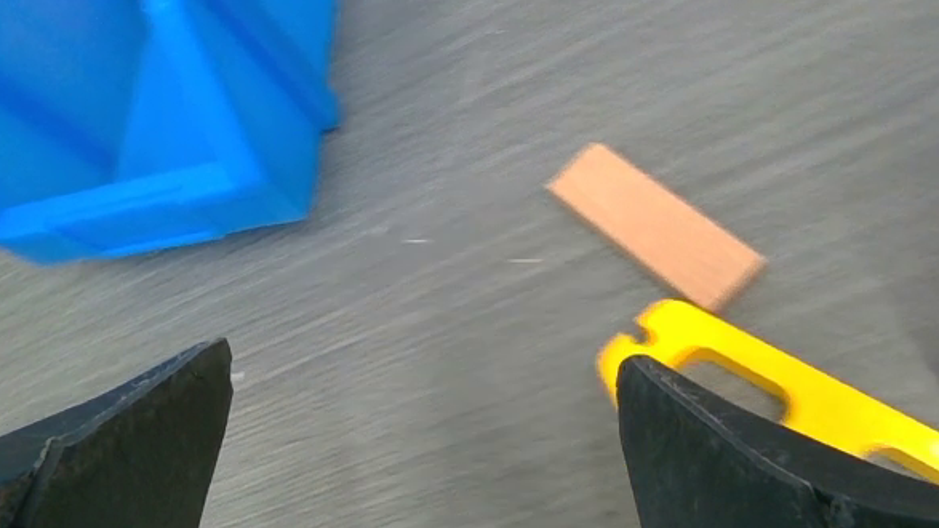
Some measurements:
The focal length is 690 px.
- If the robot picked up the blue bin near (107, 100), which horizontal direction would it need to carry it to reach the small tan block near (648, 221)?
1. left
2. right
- 2
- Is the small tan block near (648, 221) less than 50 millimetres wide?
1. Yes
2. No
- 1
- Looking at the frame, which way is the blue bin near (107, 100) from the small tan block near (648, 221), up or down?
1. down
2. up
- 2
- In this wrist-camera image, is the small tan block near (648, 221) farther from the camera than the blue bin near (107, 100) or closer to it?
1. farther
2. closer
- 2
